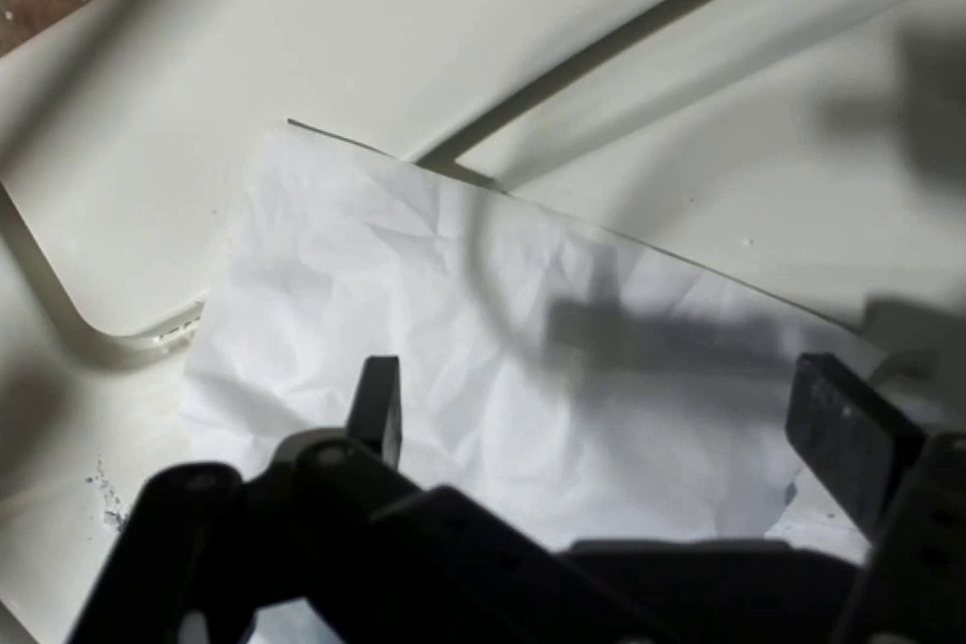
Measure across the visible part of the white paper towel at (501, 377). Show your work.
True size ≈ 20.5 cm
Edges: (216, 282), (793, 476)
Size in pixels = sqrt((793 - 216)^2 + (476 - 282)^2) = 609 px
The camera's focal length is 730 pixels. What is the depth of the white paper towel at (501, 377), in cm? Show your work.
Depth = focal length * true size / size in pixels = 730 * 20.5 / 609 = 24.6 cm
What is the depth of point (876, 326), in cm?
22.7
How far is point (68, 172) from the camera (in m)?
0.273
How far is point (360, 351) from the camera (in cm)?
24.1
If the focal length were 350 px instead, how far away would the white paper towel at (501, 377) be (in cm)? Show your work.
Depth = focal length * true size / size in pixels = 350 * 20.5 / 609 = 11.8 cm
